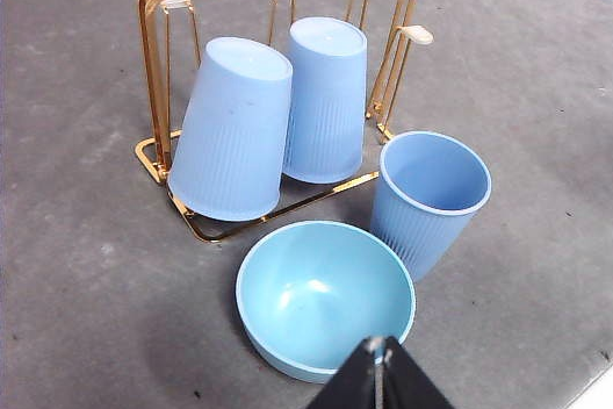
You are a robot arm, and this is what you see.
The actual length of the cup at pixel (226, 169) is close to 0.124 metres.
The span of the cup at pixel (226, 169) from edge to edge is 0.068 metres.
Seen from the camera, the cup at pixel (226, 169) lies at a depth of 0.360 metres.
